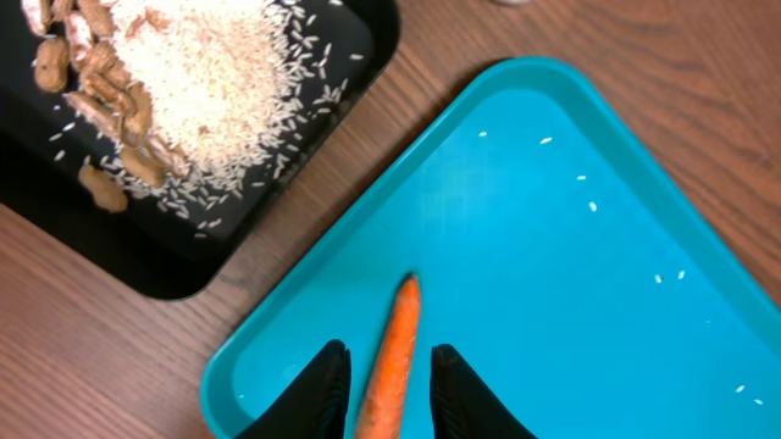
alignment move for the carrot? left 0.4 cm / down 13.0 cm
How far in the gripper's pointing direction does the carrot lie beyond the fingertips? approximately 9.5 cm
